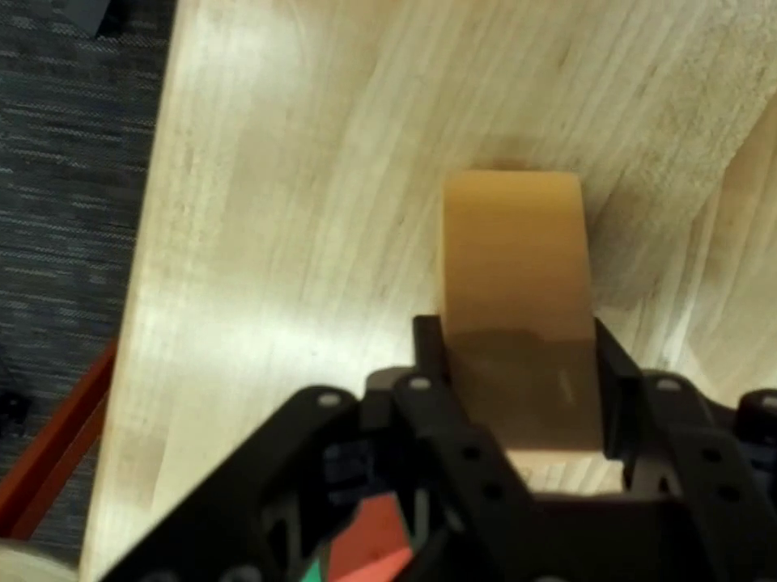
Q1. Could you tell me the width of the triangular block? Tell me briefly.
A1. Around 0.038m across.

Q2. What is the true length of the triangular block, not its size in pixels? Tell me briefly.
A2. About 0.076m, I think.

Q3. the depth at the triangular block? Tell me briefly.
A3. Looks like 0.153m.

